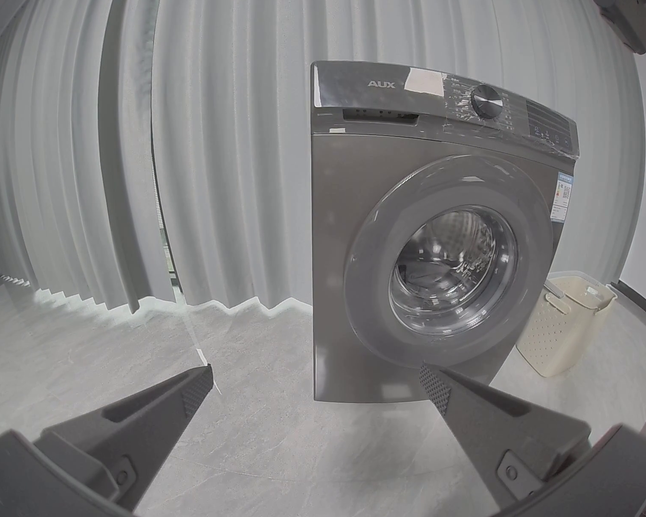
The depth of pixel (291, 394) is 25.5 in.
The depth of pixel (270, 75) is 26.9 in.
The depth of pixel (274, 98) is 28.8 in.
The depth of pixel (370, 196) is 14.3 in.
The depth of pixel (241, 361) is 30.1 in.
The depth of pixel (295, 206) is 34.9 in.
